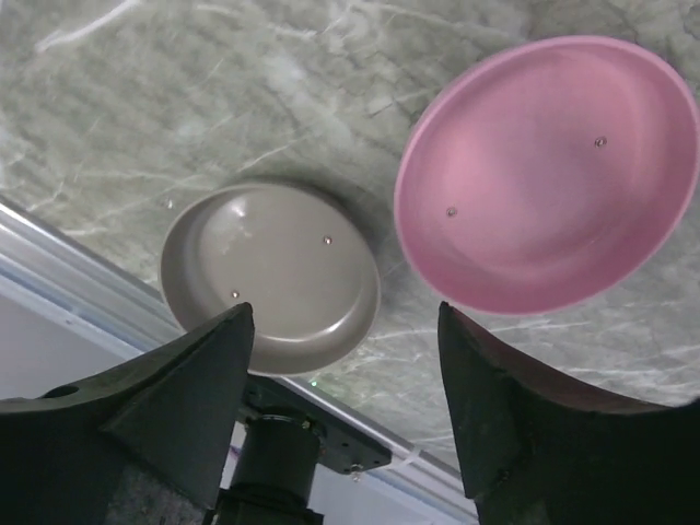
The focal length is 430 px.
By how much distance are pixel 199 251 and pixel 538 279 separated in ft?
0.564

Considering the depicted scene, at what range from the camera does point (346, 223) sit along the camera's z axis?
0.644 ft

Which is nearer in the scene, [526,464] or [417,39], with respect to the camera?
[526,464]

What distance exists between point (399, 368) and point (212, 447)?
20.9 cm

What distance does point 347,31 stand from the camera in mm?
160

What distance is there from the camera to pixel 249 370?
0.240 m

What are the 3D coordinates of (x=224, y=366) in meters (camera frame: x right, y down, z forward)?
(-0.036, 0.029, 0.116)

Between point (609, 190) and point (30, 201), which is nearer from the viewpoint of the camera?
point (609, 190)

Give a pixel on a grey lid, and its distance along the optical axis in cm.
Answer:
(275, 275), 24.8 cm

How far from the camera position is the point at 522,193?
18.7 centimetres

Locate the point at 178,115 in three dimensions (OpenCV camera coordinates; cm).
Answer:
(-8.1, -6.5, 19.2)

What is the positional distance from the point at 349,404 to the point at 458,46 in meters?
0.277

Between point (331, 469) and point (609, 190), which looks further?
point (331, 469)

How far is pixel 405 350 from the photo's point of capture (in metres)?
0.289

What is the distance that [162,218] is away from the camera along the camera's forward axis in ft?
0.776

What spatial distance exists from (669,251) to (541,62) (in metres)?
0.122

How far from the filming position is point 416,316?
0.264 meters

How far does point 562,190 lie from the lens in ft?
0.606
